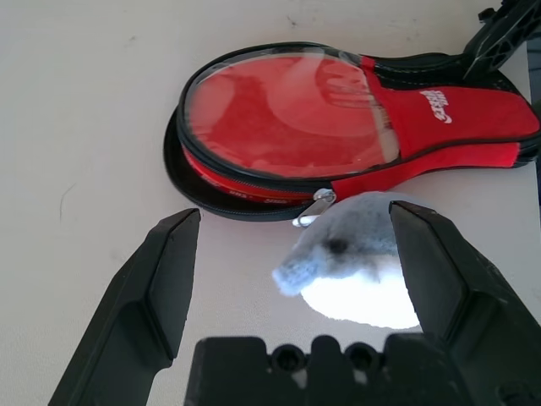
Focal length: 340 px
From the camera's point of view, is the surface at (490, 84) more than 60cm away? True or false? False
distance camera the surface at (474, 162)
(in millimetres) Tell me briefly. From where the picture was taken, the surface at (474, 162) is about 243mm away.
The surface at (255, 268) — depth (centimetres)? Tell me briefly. Relative to the camera, the surface at (255, 268) sits at a depth of 21.8cm.
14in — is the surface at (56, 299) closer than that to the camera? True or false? True
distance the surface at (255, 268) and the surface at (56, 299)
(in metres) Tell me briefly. A straight line from the surface at (255, 268) to the surface at (56, 299) would be 0.123m long.
